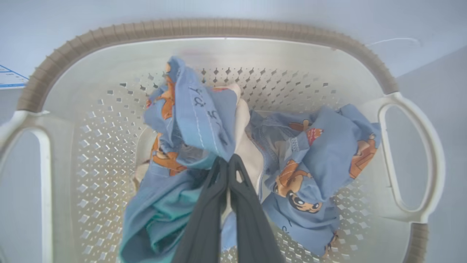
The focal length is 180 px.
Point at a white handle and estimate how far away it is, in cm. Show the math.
Position in the image: (412, 161)
Opposite edges: (397, 92), (429, 215)
Size in pixels = sqrt((429 - 397)^2 + (215 - 92)^2) = 127 px
Actual size: about 10.1 cm
Distance from the camera = focal length * actual size / size in pixels = 180 * 10.1 / 127 = 14.3 cm
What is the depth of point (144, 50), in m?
0.136
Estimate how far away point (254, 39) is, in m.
0.148
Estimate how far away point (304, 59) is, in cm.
17.0
